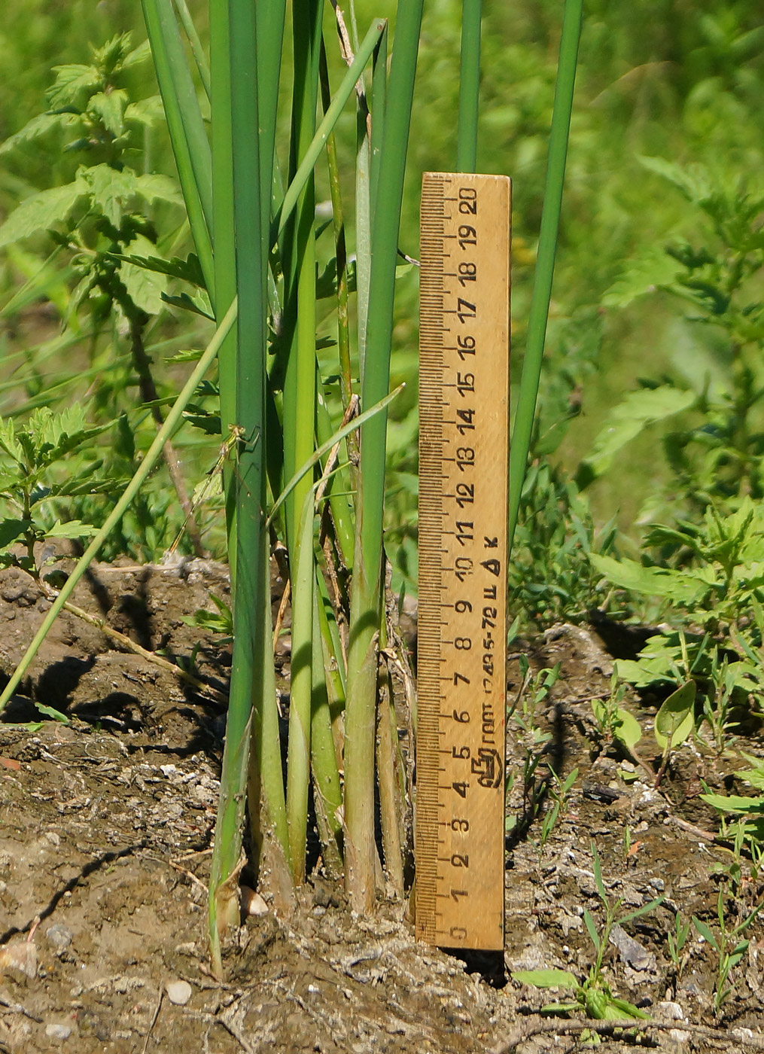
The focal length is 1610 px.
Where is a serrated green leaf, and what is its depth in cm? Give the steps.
Position in the image: (651, 579)
Edges: (592, 563), (706, 592)
Span in the image = sqrt((706 - 592)^2 + (592 - 563)^2) = 118 px
True span: about 4.1 cm
Distance from the camera = focal length * true span / span in the image = 1610 * 4.1 / 118 = 55.9 cm
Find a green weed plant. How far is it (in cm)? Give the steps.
Position in the image: (595, 979)
Edges: (579, 1011), (595, 846)
Span in the image = sqrt((595 - 579)^2 + (1011 - 846)^2) = 166 px
True span: about 4.4 cm
Distance from the camera = focal length * true span / span in the image = 1610 * 4.4 / 166 = 42.7 cm
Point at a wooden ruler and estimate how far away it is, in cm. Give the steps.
Position in the image: (463, 556)
Edges: (458, 946), (463, 177)
Span in the image = sqrt((463 - 458)^2 + (946 - 177)^2) = 769 px
True span: about 20.6 cm
Distance from the camera = focal length * true span / span in the image = 1610 * 20.6 / 769 = 43.1 cm
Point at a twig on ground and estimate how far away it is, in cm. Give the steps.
Position in the image: (141, 651)
Edges: (50, 592), (226, 700)
Span in the image = sqrt((226 - 50)^2 + (700 - 592)^2) = 206 px
True span: about 6.2 cm
Distance from the camera = focal length * true span / span in the image = 1610 * 6.2 / 206 = 48.5 cm
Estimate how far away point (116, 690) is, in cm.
53.0
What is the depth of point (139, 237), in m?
0.595
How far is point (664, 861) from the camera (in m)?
0.481
